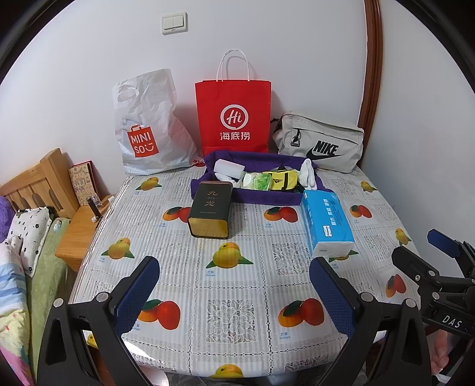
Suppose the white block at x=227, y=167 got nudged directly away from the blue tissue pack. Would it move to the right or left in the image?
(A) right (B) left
B
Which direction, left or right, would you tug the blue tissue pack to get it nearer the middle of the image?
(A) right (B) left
B
